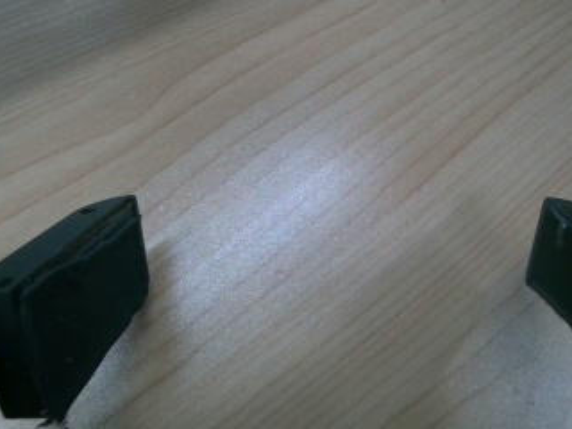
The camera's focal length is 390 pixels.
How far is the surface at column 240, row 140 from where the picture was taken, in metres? 0.121 m
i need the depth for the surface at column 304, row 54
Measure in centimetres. 13.6 cm
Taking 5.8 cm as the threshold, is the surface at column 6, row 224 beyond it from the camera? Yes
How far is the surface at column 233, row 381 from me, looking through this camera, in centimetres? 9.6 cm
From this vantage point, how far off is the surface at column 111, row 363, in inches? 3.8 in
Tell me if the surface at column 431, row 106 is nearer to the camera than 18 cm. Yes
